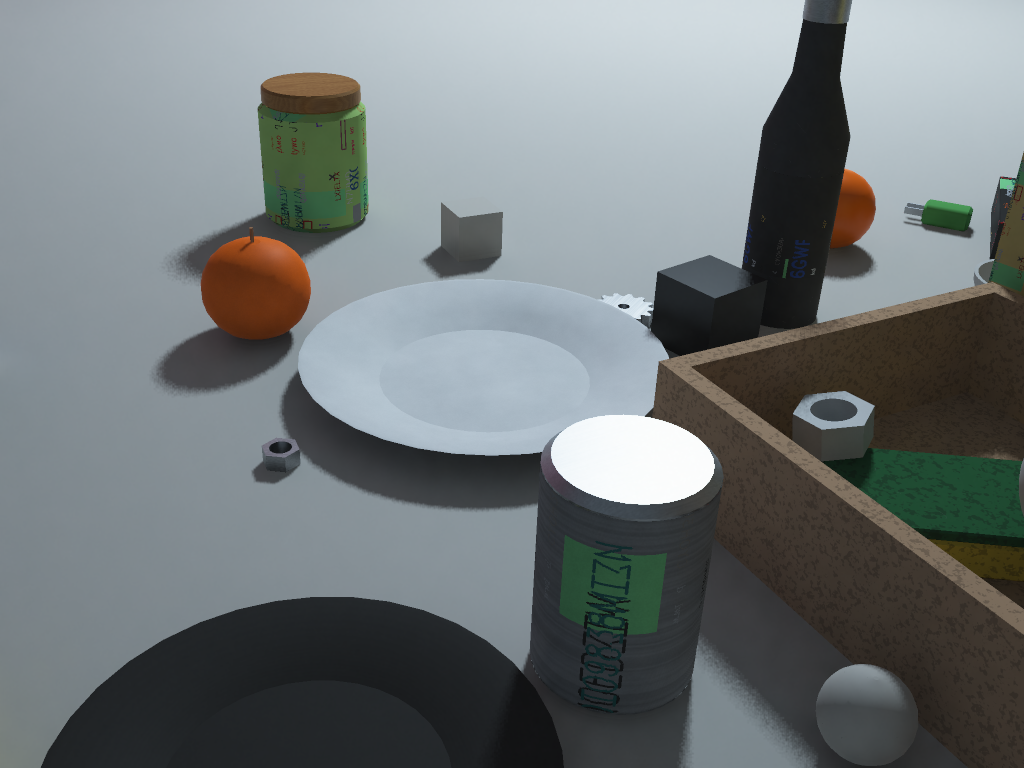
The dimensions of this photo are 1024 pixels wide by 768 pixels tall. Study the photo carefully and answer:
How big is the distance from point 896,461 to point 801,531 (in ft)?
0.368

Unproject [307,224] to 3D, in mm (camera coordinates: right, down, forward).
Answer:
(-173, -135, 923)

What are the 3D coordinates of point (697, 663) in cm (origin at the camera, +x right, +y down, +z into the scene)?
(8.4, 12.7, 49.5)

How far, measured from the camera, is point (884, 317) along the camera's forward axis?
25.51 inches

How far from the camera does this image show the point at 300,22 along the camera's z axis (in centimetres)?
168.7

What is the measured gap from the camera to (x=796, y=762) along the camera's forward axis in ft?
1.467

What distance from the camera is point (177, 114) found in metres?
1.229

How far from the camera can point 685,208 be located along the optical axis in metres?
1.018

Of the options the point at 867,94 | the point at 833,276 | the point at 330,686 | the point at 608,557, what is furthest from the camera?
the point at 867,94

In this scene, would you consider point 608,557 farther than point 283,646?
No

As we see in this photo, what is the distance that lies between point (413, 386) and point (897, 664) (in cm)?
34.5

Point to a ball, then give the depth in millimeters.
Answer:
(867, 715), 426 millimeters

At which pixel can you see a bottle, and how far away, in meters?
(801, 172), 0.744 meters

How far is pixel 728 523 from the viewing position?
0.563 m

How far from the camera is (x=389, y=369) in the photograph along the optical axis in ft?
2.356

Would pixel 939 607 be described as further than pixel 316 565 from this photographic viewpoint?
No

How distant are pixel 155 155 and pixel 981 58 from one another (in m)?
1.214

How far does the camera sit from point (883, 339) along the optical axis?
65.4cm

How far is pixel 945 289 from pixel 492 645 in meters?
0.565
